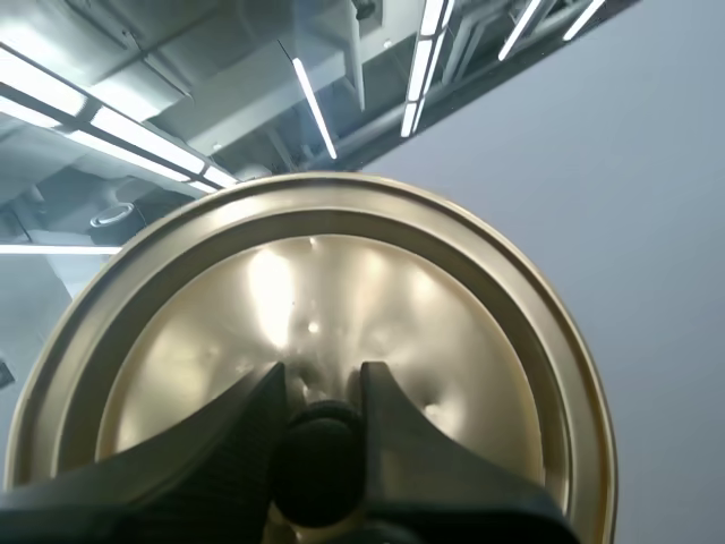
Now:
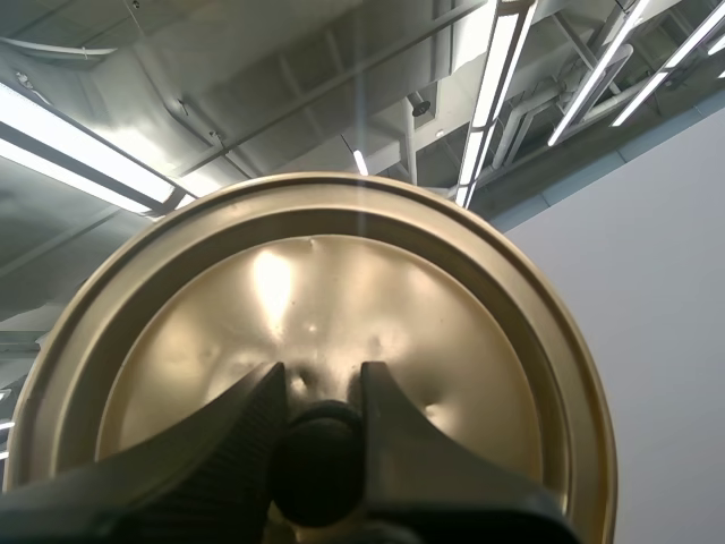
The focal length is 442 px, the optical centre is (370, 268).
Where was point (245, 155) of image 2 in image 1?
[168, 61]
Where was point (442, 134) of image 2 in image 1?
[389, 44]
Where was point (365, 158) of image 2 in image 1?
[306, 69]
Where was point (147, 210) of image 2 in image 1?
[58, 124]
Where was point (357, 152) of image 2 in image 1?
[297, 60]
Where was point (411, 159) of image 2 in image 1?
[357, 73]
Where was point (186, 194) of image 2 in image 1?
[102, 106]
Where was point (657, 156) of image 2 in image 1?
[608, 32]
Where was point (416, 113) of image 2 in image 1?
[360, 17]
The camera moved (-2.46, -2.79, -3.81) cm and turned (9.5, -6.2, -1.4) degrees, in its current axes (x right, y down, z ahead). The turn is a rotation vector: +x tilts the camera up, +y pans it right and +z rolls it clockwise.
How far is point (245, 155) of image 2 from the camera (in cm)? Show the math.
Same point in image 1: (168, 61)
Lens distortion: small
Corrected for the turn = (168, 61) rotated by (-9.5, 6.2, 1.4) degrees = (237, 147)
Shift in x = 237 - 245 = -8 px, too small to triangulate
Depth by eye ≈ 188.8 cm
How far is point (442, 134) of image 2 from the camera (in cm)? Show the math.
Same point in image 1: (389, 44)
Lens distortion: small
Corrected for the turn = (389, 44) rotated by (-9.5, 6.2, 1.4) degrees = (439, 129)
Shift in y = 129 - 134 = -5 px, too small to triangulate
Depth by eye ≈ 287.3 cm
